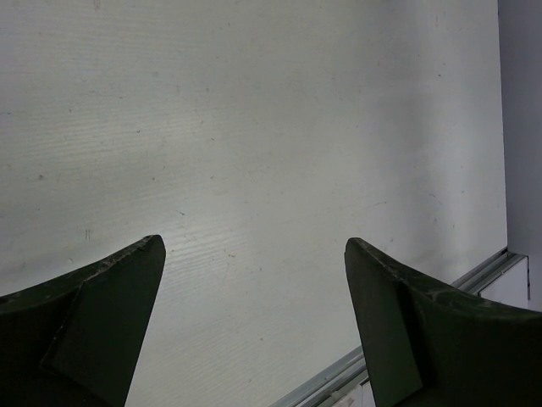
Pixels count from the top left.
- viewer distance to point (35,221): 201 mm.
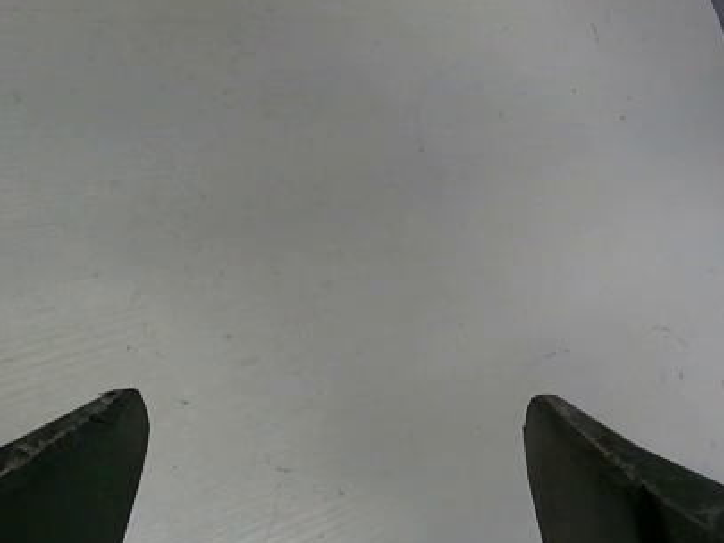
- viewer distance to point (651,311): 496 mm.
